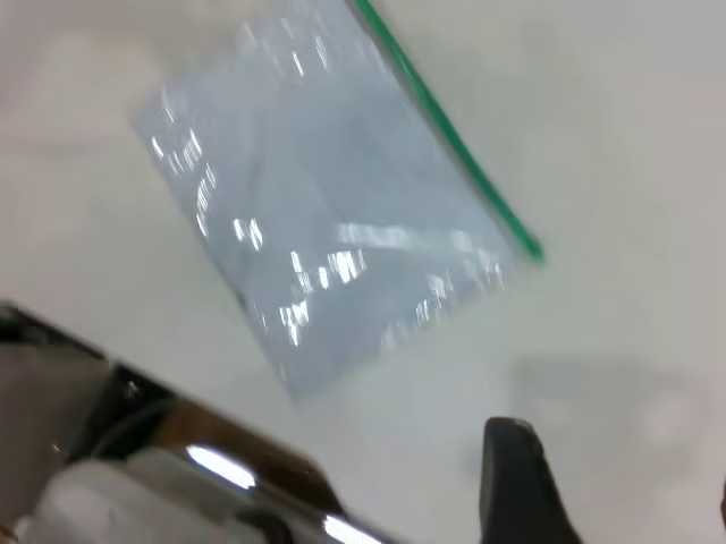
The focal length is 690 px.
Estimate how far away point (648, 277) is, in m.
0.54
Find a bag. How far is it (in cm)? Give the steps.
Location: (330, 194)
Endpoints: (239, 30), (421, 329)
Size in the image = √((421 − 239)² + (329 − 30)²) = 350 px
Actual size ≈ 31.4 cm
Depth = focal length × actual size ÷ size in the image = 690 × 31.4 ÷ 350 = 61.9 cm
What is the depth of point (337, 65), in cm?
60.2
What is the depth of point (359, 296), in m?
0.57
